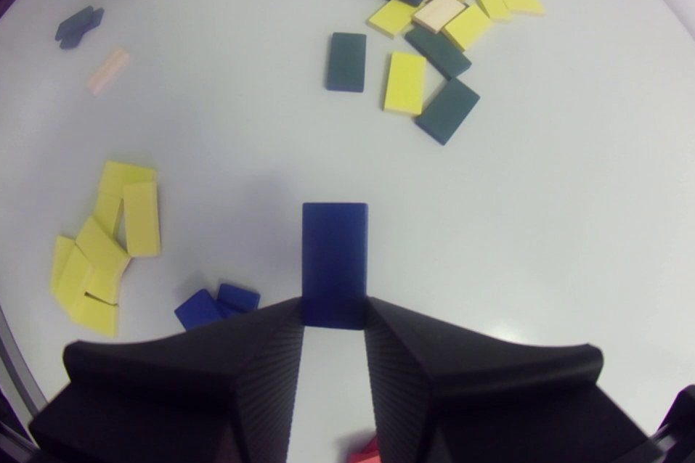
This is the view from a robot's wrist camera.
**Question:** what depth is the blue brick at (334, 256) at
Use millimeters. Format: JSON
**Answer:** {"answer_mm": 122}

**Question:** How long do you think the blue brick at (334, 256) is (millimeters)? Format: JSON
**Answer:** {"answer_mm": 47}

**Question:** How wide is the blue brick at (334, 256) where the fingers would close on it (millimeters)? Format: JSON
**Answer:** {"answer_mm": 24}

